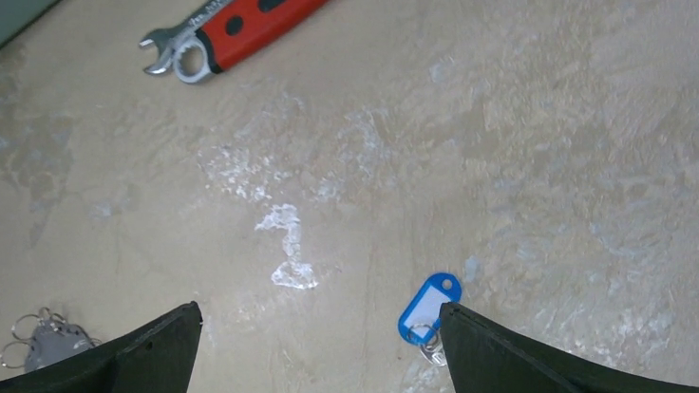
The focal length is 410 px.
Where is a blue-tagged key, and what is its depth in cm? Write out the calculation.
Location: (420, 322)
Edge pixels: (409, 343), (449, 274)
Span in pixels = √((449 - 409)² + (343 - 274)²) = 80 px
Actual span ≈ 4.9 cm
Depth = focal length × actual span / span in pixels = 410 × 4.9 / 80 = 25.1 cm
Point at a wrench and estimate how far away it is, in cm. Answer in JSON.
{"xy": [165, 38], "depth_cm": 29.8}
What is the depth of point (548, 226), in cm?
22.8
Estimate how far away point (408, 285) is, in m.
0.254
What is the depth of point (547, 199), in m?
0.227
